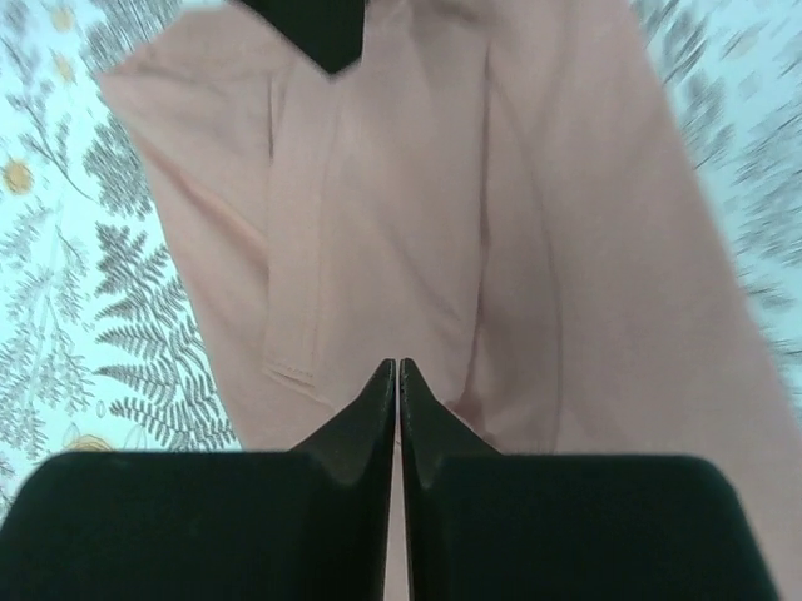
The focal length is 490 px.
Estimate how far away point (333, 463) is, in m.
0.073
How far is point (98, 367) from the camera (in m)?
0.270
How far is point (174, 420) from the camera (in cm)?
25.8
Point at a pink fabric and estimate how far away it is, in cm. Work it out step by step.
Position in the image: (474, 205)
Edge pixels: (228, 411), (710, 218)
Apparent span = sqrt((710 - 228)^2 + (411 - 218)^2) = 519 px
Actual span ≈ 23.5 cm
Distance = focal length * actual span / apparent span = 490 * 23.5 / 519 = 22.2 cm
